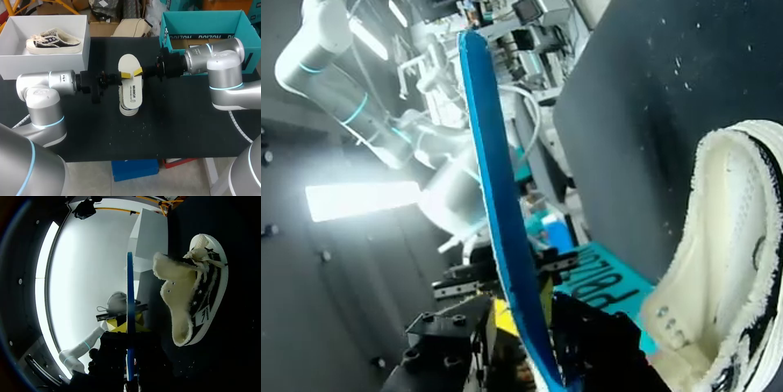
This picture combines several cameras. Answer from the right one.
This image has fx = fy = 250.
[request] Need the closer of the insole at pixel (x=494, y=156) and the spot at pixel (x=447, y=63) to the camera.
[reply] The insole at pixel (x=494, y=156).
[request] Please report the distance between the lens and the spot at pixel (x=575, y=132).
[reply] 523 mm.
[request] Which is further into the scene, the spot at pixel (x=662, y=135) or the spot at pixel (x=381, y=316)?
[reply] The spot at pixel (x=381, y=316).
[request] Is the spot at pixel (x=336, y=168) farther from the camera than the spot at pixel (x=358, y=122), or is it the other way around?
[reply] The spot at pixel (x=336, y=168).
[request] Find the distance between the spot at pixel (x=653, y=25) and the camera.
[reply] 152 mm.
